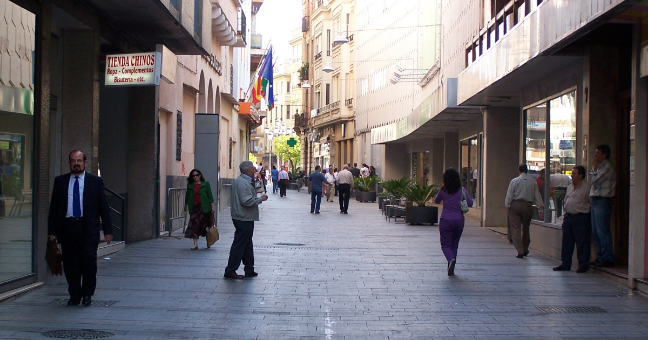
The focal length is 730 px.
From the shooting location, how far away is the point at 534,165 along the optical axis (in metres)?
15.4

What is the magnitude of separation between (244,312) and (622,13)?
589 centimetres

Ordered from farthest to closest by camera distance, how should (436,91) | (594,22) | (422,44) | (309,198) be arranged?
(309,198), (422,44), (436,91), (594,22)

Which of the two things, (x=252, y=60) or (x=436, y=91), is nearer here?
(x=436, y=91)

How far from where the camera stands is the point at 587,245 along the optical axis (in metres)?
11.4

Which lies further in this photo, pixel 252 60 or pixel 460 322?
pixel 252 60

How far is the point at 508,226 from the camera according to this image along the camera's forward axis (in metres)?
14.8

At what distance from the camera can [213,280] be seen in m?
10.3

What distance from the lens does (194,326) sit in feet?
23.7

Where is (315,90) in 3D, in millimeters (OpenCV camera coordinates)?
(-760, -6751, 62375)

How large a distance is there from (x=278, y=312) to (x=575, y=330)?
313 cm

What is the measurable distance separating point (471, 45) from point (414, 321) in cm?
1549

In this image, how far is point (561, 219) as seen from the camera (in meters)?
13.0

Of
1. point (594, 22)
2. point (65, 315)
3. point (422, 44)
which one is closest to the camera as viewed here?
point (65, 315)

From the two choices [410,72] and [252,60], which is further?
[252,60]

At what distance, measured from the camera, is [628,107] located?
11.4 metres

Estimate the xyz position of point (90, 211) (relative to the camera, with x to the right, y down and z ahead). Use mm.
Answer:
(-2602, 467, 8164)

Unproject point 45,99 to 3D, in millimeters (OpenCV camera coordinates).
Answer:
(-3567, -903, 9367)

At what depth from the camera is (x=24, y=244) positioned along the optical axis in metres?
8.90

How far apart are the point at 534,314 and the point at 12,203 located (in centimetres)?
616

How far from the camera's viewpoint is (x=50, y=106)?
11.6 metres

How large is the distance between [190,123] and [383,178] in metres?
22.0

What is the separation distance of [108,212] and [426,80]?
2581 cm
